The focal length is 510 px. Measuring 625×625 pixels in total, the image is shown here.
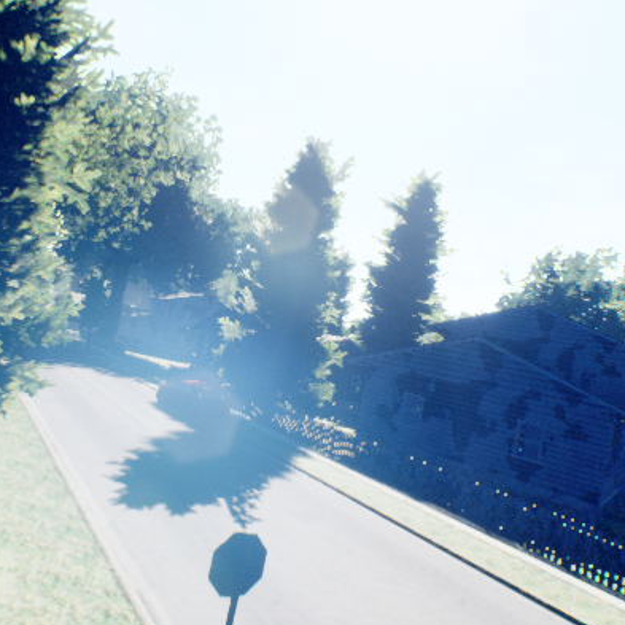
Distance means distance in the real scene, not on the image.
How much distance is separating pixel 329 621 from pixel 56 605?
4.20 m

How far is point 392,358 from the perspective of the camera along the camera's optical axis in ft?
85.8

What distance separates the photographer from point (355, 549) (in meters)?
11.9

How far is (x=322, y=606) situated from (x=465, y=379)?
55.7 ft

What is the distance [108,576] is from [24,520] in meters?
2.21

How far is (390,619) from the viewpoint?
8907 mm

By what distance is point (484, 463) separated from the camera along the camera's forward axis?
2313 centimetres

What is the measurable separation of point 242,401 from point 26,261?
1950cm

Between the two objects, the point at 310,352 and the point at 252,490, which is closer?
the point at 252,490

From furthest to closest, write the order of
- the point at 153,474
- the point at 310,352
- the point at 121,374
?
the point at 121,374
the point at 310,352
the point at 153,474

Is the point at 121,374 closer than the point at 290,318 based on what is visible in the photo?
No

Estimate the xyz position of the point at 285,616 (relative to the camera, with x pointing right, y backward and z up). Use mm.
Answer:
(-469, -7987, -4713)

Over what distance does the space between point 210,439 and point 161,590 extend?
12.5 m

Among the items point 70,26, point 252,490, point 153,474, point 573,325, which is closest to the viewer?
point 70,26

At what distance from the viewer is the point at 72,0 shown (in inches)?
401

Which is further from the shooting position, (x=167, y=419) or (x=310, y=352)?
(x=310, y=352)

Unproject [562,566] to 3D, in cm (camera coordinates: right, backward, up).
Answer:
(647, -1465, -675)

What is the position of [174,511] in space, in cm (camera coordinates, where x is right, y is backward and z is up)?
(-313, -1111, -444)

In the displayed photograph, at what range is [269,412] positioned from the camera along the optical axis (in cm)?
2705

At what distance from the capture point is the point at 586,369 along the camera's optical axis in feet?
102

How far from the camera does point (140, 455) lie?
14.9 m

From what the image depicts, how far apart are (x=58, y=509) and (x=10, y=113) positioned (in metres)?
7.98

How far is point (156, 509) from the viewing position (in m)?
10.9
